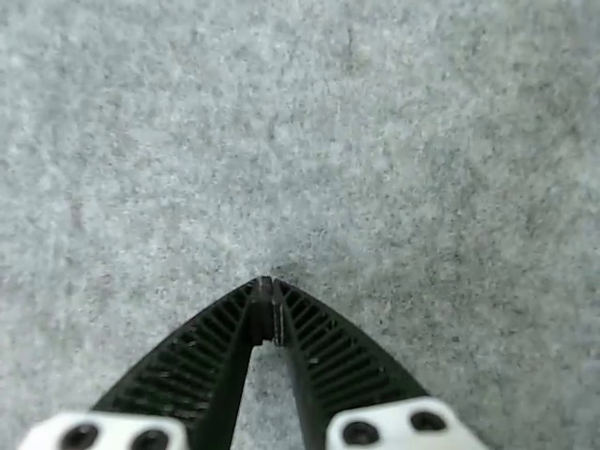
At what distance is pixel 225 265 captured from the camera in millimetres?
155

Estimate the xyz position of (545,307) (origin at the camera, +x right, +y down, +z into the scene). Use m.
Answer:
(0.082, 0.028, 0.136)

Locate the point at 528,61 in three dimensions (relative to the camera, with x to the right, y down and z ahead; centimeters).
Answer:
(7.7, -5.1, 13.8)

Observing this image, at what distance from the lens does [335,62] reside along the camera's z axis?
5.86 inches

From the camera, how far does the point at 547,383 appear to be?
13.6cm

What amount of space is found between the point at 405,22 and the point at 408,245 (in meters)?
0.075

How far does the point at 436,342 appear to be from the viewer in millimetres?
142

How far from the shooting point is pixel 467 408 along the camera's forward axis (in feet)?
0.459

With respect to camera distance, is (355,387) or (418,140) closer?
(355,387)

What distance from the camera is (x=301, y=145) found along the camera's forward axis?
5.94 inches

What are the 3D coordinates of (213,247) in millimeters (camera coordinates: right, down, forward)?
(-27, 10, 156)

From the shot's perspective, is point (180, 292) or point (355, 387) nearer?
point (355, 387)

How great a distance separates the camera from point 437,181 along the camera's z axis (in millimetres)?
142

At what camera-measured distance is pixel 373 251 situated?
0.146m

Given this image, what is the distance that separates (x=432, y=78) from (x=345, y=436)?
0.380 ft

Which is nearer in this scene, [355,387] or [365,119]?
[355,387]

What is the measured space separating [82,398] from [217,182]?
9.8 cm

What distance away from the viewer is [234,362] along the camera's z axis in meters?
0.103

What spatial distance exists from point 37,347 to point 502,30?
0.203 metres

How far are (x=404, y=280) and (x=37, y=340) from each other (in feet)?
0.462

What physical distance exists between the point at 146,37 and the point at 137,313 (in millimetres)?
104
